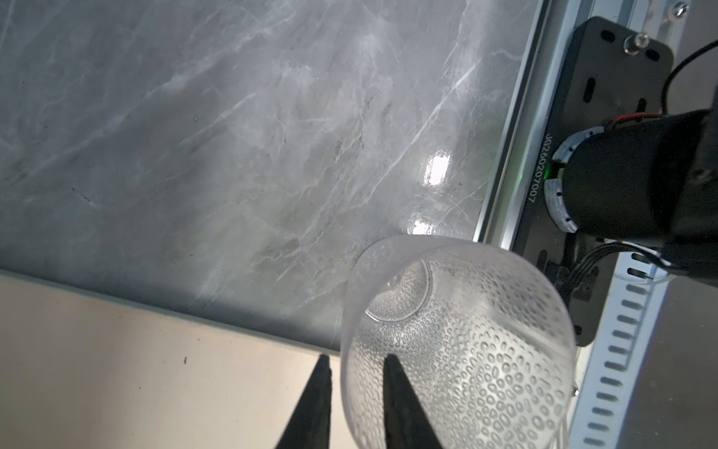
The surface at <412, 179> and the surface at <597, 401>: which is further from the camera?

the surface at <597, 401>

Could you estimate how far the surface at <578, 242> is from the camera?

about 18.0 centimetres

Could you check if the surface at <232, 430> is closer to the camera than 8 centimetres?

no

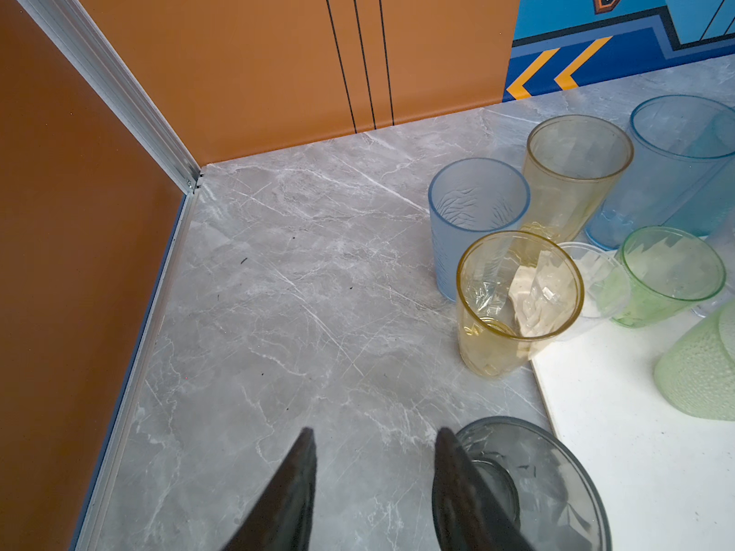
The surface at <668, 463> and the surface at <461, 62>: which is further from the camera?

the surface at <461, 62>

Could you estimate how far the surface at <399, 148> is from the camera?

about 51.9 centimetres

Could you check if the surface at <660, 271> is closer to the camera than 20 centimetres?

no

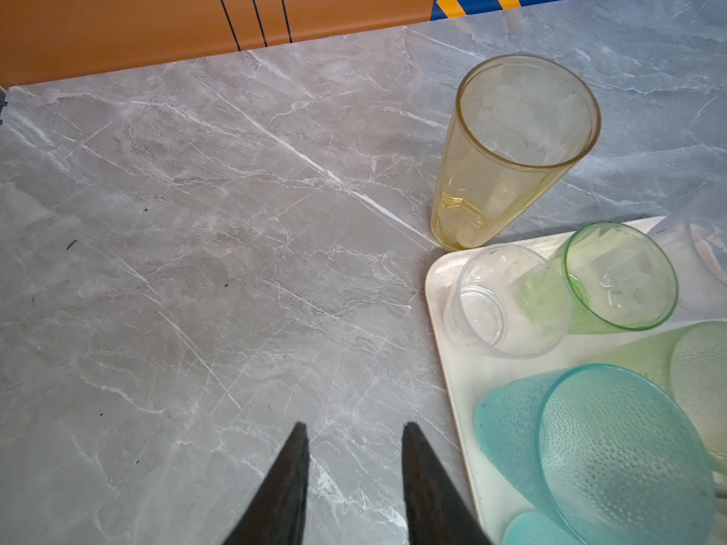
The surface at <452, 497> and the surface at <425, 71>: which is further from the camera?

the surface at <425, 71>

Could you estimate how far the surface at <256, 295> is from the camera?

about 29.2 centimetres

Could you check if the surface at <11, 306> is closer to the camera than 20 centimetres?

no

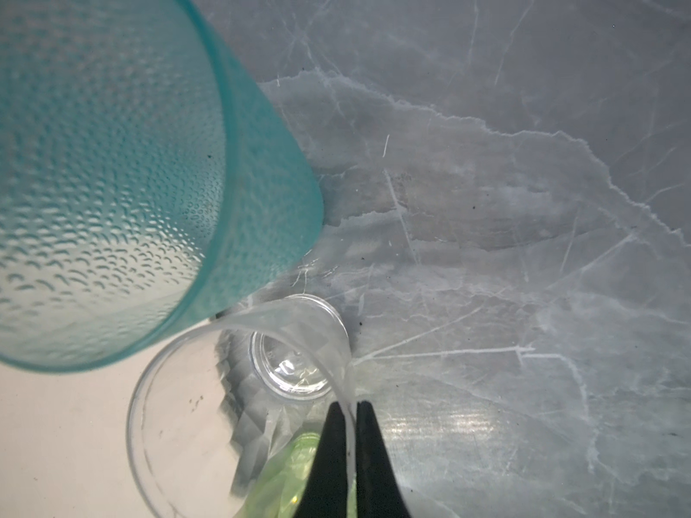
The surface at <538, 358> and the surface at <45, 386>: which is further from the camera?

the surface at <45, 386>

Could you estimate how far the surface at <629, 50> is from the camera?

about 13.6 centimetres

Could you check if the surface at <250, 341> is closer to the camera than 10 centimetres?

no

